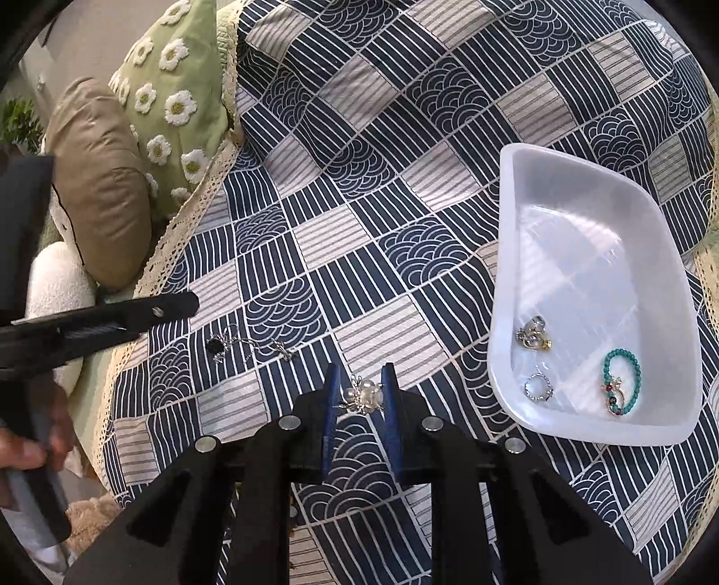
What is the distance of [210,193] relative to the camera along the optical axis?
31.2 centimetres

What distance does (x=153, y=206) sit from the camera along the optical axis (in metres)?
0.328

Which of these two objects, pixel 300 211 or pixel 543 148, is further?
pixel 300 211

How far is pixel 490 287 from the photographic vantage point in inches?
8.87

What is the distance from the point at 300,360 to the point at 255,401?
55 mm

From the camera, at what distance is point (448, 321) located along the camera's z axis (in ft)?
0.718

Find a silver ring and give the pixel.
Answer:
(539,388)

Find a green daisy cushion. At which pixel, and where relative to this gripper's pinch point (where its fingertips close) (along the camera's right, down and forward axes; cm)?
(175, 94), offset (-22.5, -28.7, 8.3)

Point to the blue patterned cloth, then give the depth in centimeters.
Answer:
(359, 189), 32.9 centimeters

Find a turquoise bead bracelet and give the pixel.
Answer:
[622, 382]

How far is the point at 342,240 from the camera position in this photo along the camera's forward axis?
0.950 ft

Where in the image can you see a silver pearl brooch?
(363, 395)

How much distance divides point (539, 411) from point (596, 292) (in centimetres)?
17.9

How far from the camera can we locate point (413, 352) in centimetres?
21.2

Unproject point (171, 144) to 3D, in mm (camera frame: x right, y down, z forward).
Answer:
(-242, -201, 258)

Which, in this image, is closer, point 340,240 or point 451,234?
point 451,234

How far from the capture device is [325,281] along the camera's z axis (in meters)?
0.265

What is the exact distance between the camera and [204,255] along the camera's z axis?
1.069 ft

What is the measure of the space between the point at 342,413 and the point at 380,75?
0.337 metres

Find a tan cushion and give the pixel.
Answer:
[96, 184]

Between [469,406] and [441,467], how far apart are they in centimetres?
14.0

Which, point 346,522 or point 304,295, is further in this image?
point 304,295

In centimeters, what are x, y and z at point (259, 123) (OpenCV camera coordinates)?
(-13.5, -24.2, 31.0)
